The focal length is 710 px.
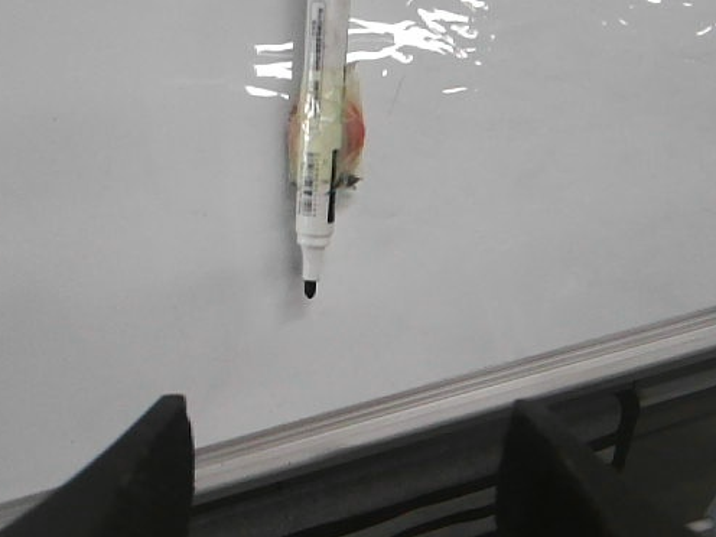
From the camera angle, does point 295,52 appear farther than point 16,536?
Yes

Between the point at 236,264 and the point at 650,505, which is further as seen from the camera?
the point at 236,264

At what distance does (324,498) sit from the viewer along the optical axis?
0.401m

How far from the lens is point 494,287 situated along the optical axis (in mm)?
304

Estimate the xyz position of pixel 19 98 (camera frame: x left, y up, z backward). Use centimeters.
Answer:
(12.1, 6.1, -25.3)

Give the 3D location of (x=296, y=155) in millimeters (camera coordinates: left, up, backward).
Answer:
(22, 42, -259)

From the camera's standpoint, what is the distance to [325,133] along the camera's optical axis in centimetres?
25.2

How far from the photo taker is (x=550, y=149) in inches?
11.60

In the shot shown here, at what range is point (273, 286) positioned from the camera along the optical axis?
0.285m

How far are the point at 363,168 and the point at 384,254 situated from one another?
1.45 inches

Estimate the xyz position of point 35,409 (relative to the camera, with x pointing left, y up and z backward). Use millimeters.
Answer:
(125, -54, -278)

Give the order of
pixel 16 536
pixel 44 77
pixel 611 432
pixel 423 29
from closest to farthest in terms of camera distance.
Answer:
1. pixel 16 536
2. pixel 44 77
3. pixel 423 29
4. pixel 611 432

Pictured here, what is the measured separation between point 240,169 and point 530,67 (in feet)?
0.404

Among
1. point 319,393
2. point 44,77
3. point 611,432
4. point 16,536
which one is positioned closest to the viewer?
point 16,536

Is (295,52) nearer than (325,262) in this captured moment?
Yes

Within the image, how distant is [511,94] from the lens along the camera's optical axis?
28.7 cm

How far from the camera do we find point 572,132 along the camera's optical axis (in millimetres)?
295

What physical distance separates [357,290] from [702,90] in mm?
168

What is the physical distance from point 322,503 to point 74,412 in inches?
6.67

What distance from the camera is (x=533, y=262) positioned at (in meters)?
0.304

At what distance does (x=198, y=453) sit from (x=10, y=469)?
71 mm

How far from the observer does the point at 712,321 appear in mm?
329

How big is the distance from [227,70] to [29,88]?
0.230 feet
